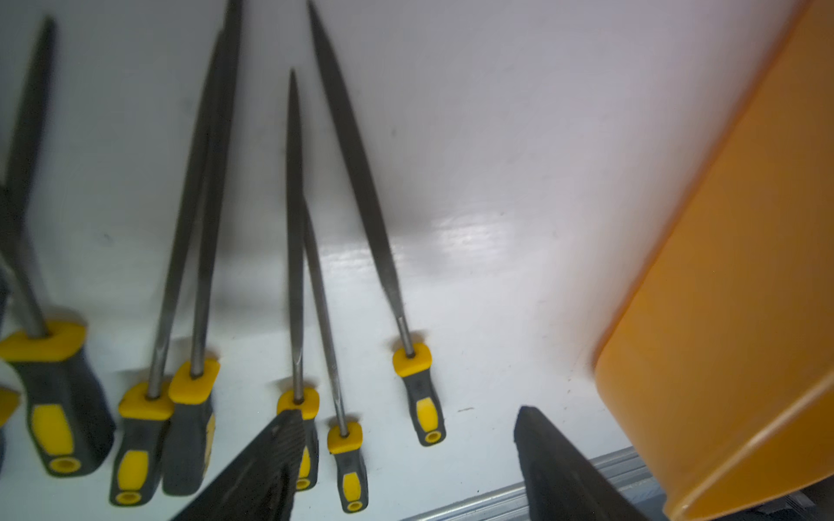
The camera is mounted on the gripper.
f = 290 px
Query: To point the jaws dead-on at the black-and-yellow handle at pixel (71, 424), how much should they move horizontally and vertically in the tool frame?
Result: 113 millimeters left; 2 millimeters down
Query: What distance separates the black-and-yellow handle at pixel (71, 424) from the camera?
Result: approximately 96 millimeters
